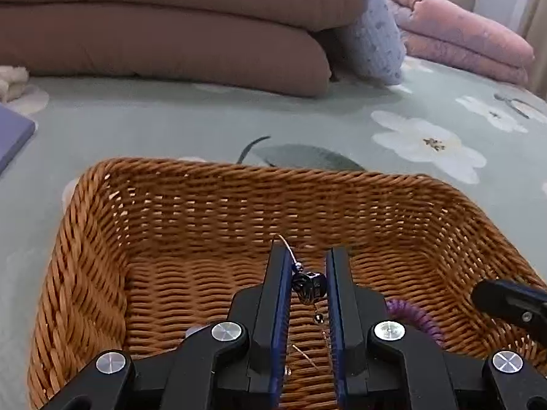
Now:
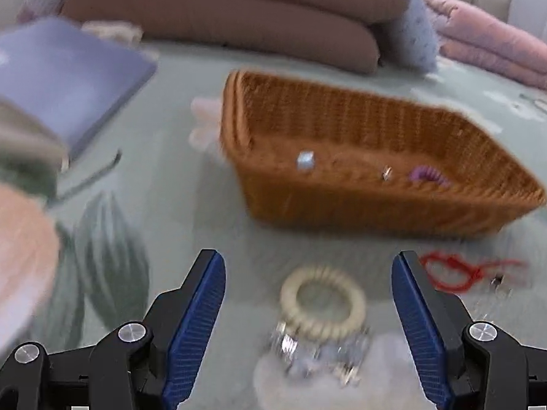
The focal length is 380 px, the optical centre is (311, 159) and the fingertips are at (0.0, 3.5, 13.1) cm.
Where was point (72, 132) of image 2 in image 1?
out of view
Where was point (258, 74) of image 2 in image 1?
[134, 166]
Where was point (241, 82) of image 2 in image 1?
[96, 193]
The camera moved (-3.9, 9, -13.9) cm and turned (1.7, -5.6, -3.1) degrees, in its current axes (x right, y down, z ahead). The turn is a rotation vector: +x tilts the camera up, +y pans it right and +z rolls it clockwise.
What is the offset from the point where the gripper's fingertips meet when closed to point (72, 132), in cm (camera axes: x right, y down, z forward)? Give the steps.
Same point in image 1: out of view, so can't triangulate
Depth ≈ 27.7 cm
Right of the camera ≈ -20.4 cm
Down from the camera ≈ -2.3 cm
Offset = (right, down, depth) − fingertips = (-20.4, -2.3, 27.7) − (0.0, 3.5, 13.1) = (-20.4, -5.8, 14.6) cm
Would the fingertips close on that exact spot? no
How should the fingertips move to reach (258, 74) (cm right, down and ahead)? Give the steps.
Same point in image 1: (134, 166)
Lens distortion: large, but it mostly cancels out here
Corrected for the turn = (134, 166) rotated by (-1.7, 5.6, 3.1) degrees = (177, 169)
Parallax in y = 169 − 74 = 95 px
Pixels from centre = 169 − 159 = 10 px
Depth = (focal length × move down − pixels from centre × move ahead) / parallax = (380 × 9 − 10 × (-13.9)) / 95 = (3420 − (-139)) / 95 = 3559 / 95 = 37.5 cm
Right of the camera ≈ -5.4 cm
Down from the camera ≈ -8.6 cm
Offset = (right, down, depth) − fingertips = (-5.4, -8.6, 37.5) − (0.0, 3.5, 13.1) = (-5.4, -12.1, 24.4) cm
Would the fingertips close on that exact spot? no
